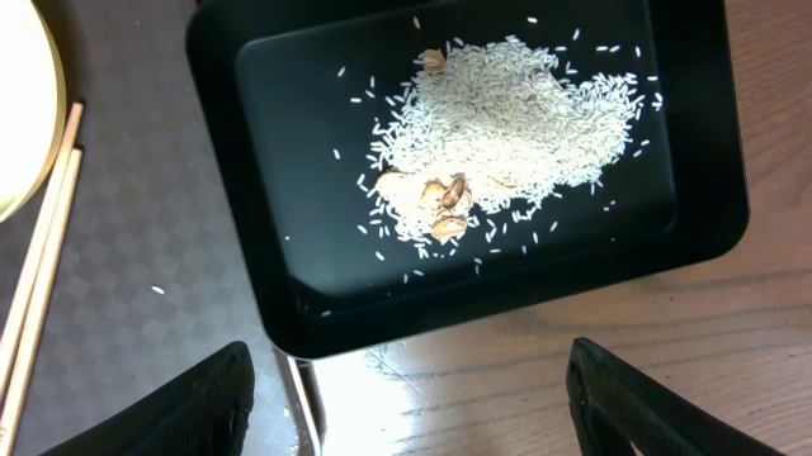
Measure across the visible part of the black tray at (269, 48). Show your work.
True size ≈ 28.0 cm
Edges: (225, 183), (736, 121)
Size in pixels = √((736 − 225)² + (183 − 121)²) = 515 px
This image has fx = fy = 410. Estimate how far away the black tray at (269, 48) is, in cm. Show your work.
Distance from the camera = focal length × true size ÷ size in pixels = 410 × 28.0 ÷ 515 = 22.3 cm
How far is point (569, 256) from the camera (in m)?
0.261
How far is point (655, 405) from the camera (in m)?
0.064
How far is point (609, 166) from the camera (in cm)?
25.7
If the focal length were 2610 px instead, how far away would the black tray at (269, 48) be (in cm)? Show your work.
Distance from the camera = focal length × true size ÷ size in pixels = 2610 × 28.0 ÷ 515 = 141.9 cm
